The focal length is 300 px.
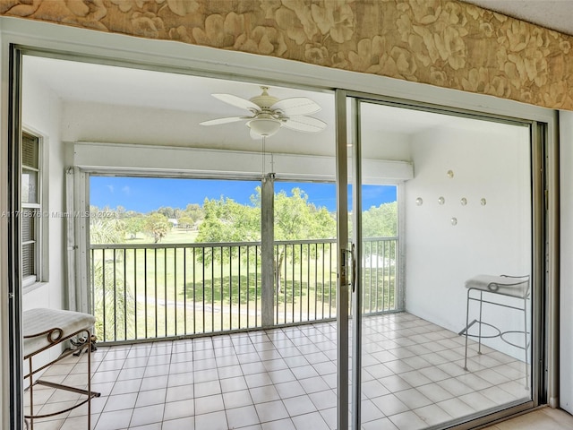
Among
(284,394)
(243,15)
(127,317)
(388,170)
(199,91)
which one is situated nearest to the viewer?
(243,15)

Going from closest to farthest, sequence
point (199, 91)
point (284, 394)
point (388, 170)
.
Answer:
point (388, 170), point (284, 394), point (199, 91)

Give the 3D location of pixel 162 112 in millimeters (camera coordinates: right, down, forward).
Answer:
(-1202, -993, 2936)

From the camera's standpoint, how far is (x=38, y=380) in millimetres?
2109

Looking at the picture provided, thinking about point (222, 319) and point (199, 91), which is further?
point (222, 319)

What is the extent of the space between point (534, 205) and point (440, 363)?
3.72ft

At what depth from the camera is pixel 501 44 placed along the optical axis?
1555 millimetres

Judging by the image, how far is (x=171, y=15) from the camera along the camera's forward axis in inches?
41.0

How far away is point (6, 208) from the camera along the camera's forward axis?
1009 millimetres

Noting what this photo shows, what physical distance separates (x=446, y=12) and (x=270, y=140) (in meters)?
2.04

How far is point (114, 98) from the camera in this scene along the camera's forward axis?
8.77 ft

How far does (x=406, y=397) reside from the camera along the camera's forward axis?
178cm

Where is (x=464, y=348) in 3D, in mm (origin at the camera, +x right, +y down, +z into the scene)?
(1117, 835, 1903)

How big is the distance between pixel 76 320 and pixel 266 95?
182 cm

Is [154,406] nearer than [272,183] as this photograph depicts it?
Yes

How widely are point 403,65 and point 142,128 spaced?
2.44 metres

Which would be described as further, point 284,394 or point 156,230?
point 156,230

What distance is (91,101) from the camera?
2.72 meters

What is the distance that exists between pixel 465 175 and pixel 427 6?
3.23ft

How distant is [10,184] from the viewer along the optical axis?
1.03 metres

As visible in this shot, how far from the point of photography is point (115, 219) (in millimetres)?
2930

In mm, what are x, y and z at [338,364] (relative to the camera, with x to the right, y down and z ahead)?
(250, 710, 1443)

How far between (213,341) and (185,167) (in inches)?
68.0
